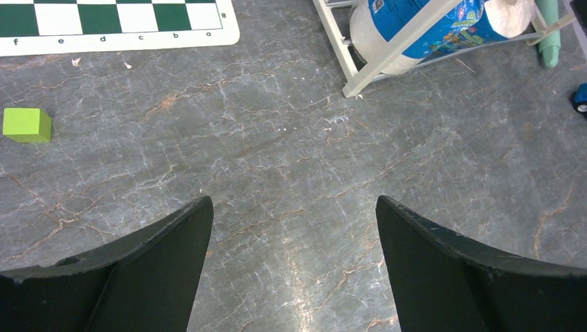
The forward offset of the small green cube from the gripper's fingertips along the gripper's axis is 0.116 m.
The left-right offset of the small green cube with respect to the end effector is 0.234 m to the left.
